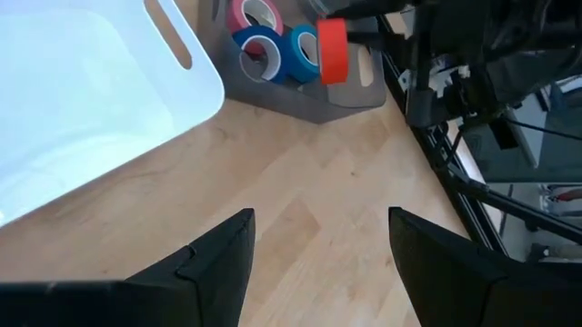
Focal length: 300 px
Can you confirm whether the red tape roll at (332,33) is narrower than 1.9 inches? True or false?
True
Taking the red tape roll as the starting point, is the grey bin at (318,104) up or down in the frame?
Down
